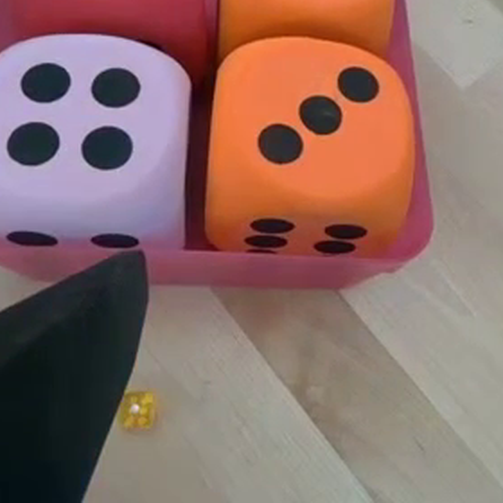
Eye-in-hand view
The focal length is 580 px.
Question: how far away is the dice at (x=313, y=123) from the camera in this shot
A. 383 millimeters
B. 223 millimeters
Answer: B

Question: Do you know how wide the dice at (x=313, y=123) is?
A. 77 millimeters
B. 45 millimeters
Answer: A

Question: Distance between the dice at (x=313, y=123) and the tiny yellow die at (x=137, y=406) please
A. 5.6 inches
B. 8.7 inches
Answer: A

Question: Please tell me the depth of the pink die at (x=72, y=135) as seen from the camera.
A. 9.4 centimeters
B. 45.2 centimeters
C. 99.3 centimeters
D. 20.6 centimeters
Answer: D

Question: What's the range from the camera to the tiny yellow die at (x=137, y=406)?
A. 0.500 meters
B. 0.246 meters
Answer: B

